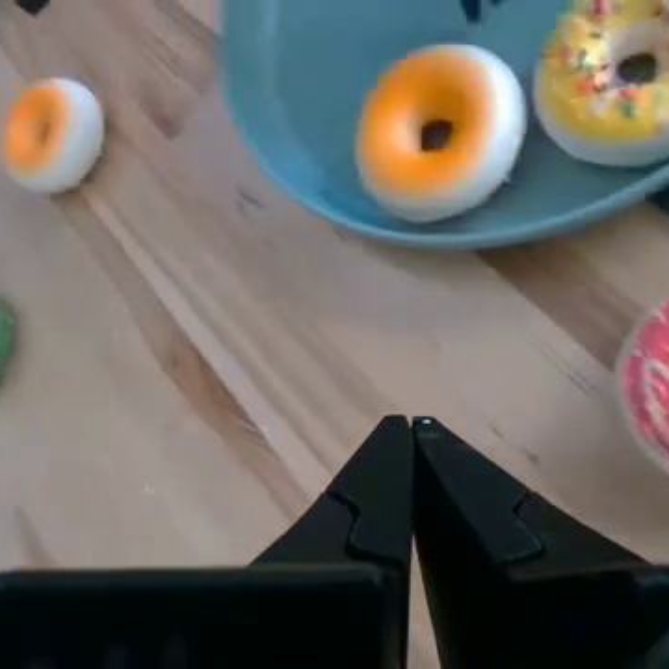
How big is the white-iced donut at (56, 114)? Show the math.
Real span ~ 4.7 cm
Opposite edges: (53, 78), (53, 192)
Span in the image = 192 - 78 = 114 px
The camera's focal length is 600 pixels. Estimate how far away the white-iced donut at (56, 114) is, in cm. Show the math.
Distance = focal length * real span / span in the image = 600 * 4.7 / 114 = 24.7 cm
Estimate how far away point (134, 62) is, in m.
0.26
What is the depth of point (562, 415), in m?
0.16
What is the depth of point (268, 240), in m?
0.21
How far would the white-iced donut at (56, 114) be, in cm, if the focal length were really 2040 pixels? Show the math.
Distance = focal length * real span / span in the image = 2040 * 4.7 / 114 = 84.1 cm
